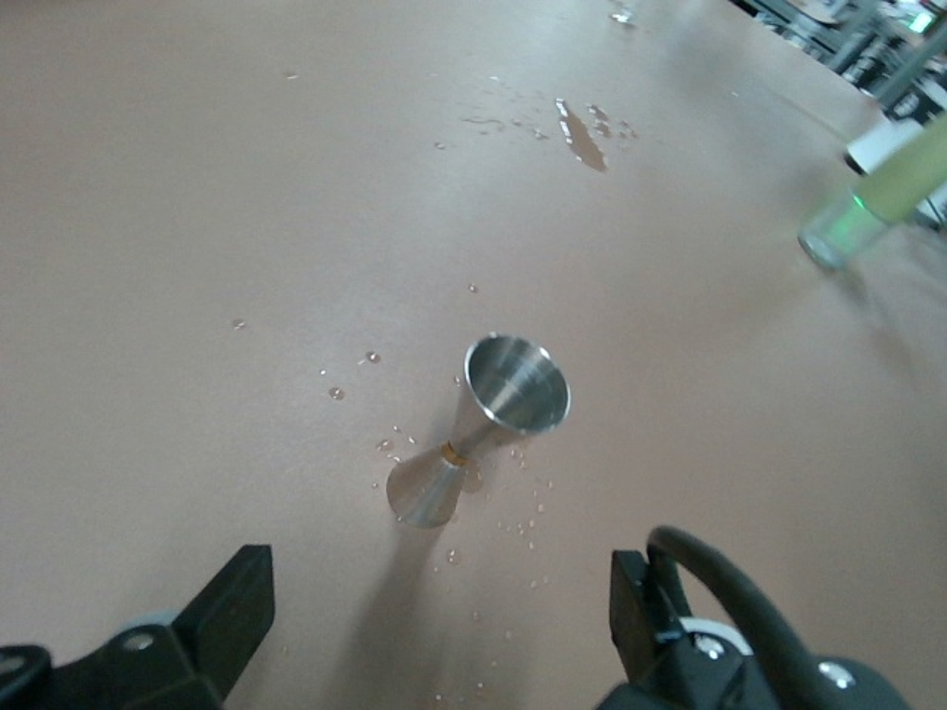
Question: Should the arm shift up or down, in the image from its camera, to be aimed at the metal cup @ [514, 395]?
Answer: up

Question: how much do we shift the wrist sideways to center the fingers on the metal cup
Answer: 26 mm right

Question: With 60 mm more along my pointing direction, would I still be short of the metal cup?
Answer: yes

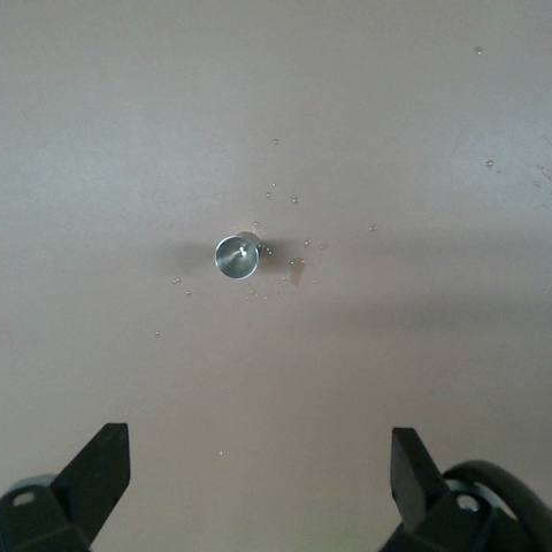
Question: Should the arm shift up or down, in the image from its camera, to be aimed at the metal cup @ [237, 252]?
Answer: up

Question: how much do we shift the wrist sideways to center the fingers on the metal cup @ [237, 252]
Answer: 50 mm left

Question: With 200 mm more along my pointing direction, would I still be short of the metal cup @ [237, 252]?
Answer: yes

